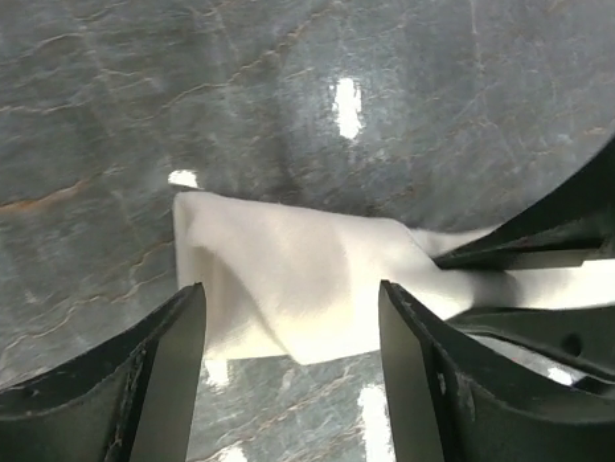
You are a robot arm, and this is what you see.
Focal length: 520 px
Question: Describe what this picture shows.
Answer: A folded white cloth lies on a dark grey surface with pale and brownish veins, with black gripper parts around it at the bottom and right.

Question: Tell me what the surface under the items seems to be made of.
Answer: Dark veined stone, possibly marble

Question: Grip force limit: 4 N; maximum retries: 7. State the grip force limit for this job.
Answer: The grip force limit is 4 N.

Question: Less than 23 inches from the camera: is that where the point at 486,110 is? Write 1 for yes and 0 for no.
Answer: 1

